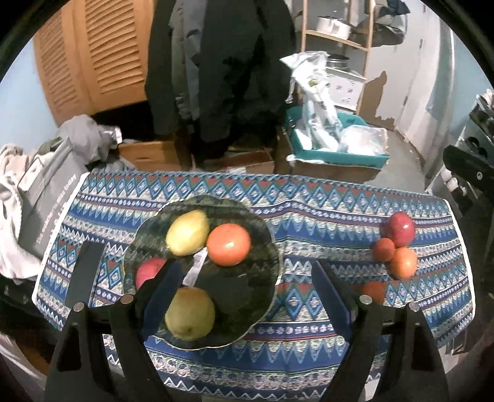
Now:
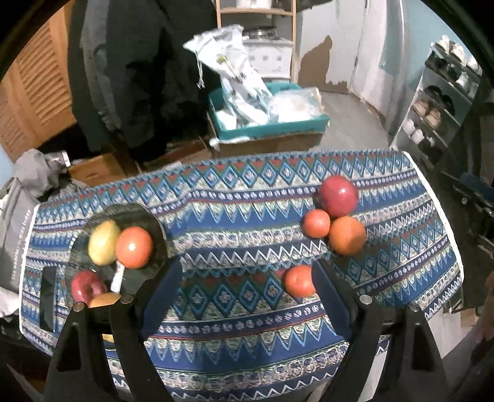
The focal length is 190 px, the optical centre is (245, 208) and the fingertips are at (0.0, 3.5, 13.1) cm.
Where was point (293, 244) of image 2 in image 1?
[364, 264]
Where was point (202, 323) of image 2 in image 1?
[295, 324]
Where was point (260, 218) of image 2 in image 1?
[342, 237]
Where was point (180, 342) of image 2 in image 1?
[263, 343]
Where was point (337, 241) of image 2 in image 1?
[397, 266]
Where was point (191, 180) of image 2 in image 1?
[287, 191]
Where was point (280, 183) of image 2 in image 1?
[357, 210]
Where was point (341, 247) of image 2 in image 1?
[399, 272]
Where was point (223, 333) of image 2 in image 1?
[311, 334]
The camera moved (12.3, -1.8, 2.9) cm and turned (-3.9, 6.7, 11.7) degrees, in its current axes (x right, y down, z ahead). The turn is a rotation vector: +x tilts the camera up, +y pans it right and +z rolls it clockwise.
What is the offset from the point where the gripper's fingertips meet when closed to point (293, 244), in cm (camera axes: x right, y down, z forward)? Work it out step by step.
In image 1: (364, 264)
Lens distortion: too large to triangulate
Depth ≈ 28.9 cm
Right of the camera ≈ 7.5 cm
Down from the camera ≈ 5.7 cm
From the fingertips = (right, down, depth) - fingertips = (7.5, 5.7, 28.9) - (0.0, 3.5, 13.1) = (7.5, 2.2, 15.8) cm
Between the fingers? no
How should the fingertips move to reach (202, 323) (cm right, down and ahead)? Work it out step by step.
In image 1: (295, 324)
Lens distortion: too large to triangulate
Depth ≈ 20.1 cm
Right of the camera ≈ -5.4 cm
Down from the camera ≈ 14.3 cm
From the fingertips = (right, down, depth) - fingertips = (-5.4, 14.3, 20.1) - (0.0, 3.5, 13.1) = (-5.4, 10.8, 7.0) cm
Between the fingers? no
